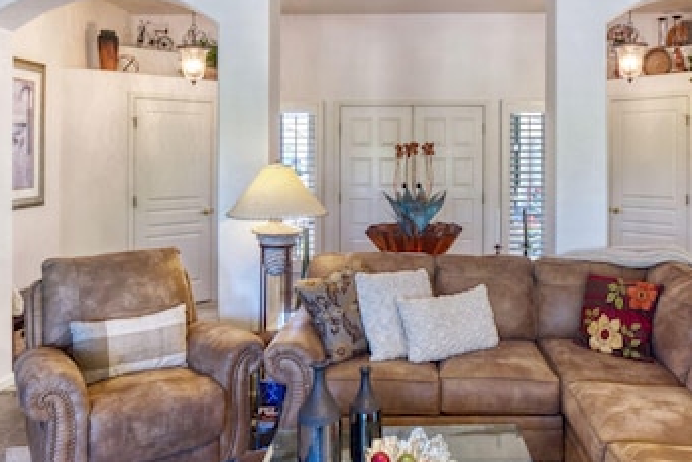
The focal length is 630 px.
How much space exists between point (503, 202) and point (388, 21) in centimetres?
210

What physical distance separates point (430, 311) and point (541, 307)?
672 millimetres

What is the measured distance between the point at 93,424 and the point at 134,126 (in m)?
3.58

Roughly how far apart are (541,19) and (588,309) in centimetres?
366

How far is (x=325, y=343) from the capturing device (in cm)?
310

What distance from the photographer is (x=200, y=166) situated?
615cm

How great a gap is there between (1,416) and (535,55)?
4.91 m

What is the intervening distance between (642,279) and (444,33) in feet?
11.7

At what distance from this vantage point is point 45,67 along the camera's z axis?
17.5 ft

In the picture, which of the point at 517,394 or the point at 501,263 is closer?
the point at 517,394

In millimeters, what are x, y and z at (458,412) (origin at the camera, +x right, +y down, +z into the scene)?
(511, 792, 2828)

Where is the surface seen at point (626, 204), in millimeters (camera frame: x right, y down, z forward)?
(2674, -240, 5668)

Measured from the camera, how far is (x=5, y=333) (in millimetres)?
4409

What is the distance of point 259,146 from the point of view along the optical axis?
3.88m

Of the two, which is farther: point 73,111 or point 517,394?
point 73,111

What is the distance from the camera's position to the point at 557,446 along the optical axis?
2.76m

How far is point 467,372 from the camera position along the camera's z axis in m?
2.86

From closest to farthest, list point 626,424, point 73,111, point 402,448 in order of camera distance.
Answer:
point 402,448 → point 626,424 → point 73,111

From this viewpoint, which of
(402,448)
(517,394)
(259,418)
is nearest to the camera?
(402,448)

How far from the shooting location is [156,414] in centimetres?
286

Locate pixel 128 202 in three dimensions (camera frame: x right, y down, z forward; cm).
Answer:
(-182, -27, 588)

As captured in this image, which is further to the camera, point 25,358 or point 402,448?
point 25,358

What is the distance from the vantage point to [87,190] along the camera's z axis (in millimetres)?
5740
